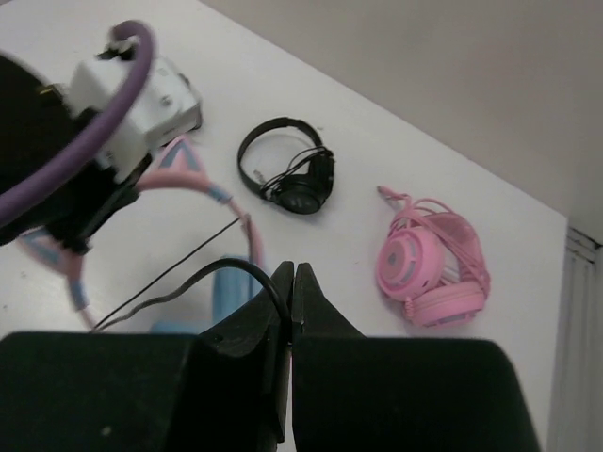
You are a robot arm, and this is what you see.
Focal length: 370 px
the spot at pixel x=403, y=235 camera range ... 52.4 cm
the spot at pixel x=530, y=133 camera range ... 65.2 cm
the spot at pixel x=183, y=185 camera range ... 36.2 cm
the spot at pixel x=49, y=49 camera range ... 60.7 cm
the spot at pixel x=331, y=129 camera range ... 68.8 cm
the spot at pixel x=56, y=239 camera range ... 26.3 cm
